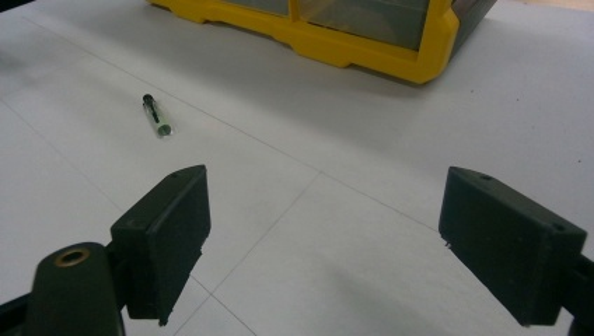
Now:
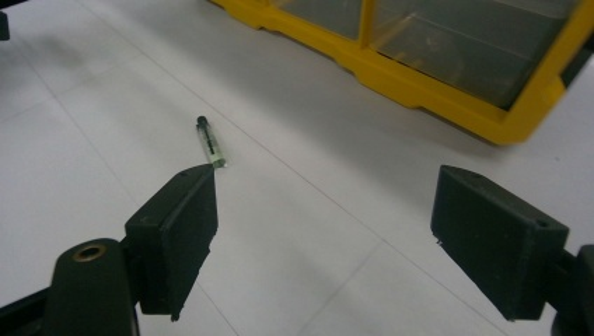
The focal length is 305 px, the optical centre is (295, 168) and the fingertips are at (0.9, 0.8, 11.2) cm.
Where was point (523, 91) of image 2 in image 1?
[424, 27]
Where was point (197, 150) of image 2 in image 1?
[145, 124]
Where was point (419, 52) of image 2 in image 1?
[346, 18]
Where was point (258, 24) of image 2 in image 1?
[201, 17]
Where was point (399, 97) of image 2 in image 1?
[332, 58]
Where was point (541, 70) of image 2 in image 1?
[431, 3]
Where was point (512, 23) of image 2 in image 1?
out of view
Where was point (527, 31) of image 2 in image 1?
out of view
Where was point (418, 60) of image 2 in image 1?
[345, 24]
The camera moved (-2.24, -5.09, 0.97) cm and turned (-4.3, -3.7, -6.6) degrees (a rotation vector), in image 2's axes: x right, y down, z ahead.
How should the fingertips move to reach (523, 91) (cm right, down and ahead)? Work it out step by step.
In image 1: (424, 27)
Lens distortion: small
With the camera's turn undone = (424, 27) rotated by (4.3, 3.7, 6.6) degrees = (471, 11)
Shift in y = 11 − 91 = -80 px
Pixels from centre = 11 − 168 = -157 px
Depth = (focal length × move down − pixels from centre × move ahead) ÷ shift = (305 × (-5.09) − (-157) × 0.97) ÷ (-80) = (-1552.45 − (-152.29)) ÷ (-80) = -1400.16 ÷ (-80) = 17.5 cm
Right of the camera = (x − centre x) × depth ÷ focal length = (523 − 295) × 17.5 ÷ 305 = 13.1 cm
Down from the camera = (y − centre y) × depth ÷ focal length = (91 − 168) × 17.5 ÷ 305 = -4.4 cm
Offset = (right, down, depth) − fingertips = (13.1, -4.4, 17.5) − (0.9, 0.8, 11.2) = (12.2, -5.2, 6.3) cm
Between the fingers? no
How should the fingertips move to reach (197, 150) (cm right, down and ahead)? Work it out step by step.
In image 1: (145, 124)
Lens distortion: small
With the camera's turn undone = (145, 124) rotated by (4.3, 3.7, 6.6) degrees = (174, 86)
Shift in y = 86 − 150 = -64 px
Pixels from centre = 86 − 168 = -82 px
Depth = (focal length × move down − pixels from centre × move ahead) ÷ shift = (305 × (-5.09) − (-82) × 0.97) ÷ (-64) = (-1552.45 − (-79.54)) ÷ (-64) = -1472.91 ÷ (-64) = 23.0 cm
Right of the camera = (x − centre x) × depth ÷ focal length = (197 − 295) × 23.0 ÷ 305 = -7.4 cm
Down from the camera = (y − centre y) × depth ÷ focal length = (150 − 168) × 23.0 ÷ 305 = -1.4 cm
Offset = (right, down, depth) − fingertips = (-7.4, -1.4, 23.0) − (0.9, 0.8, 11.2) = (-8.3, -2.2, 11.8) cm
Between the fingers? no
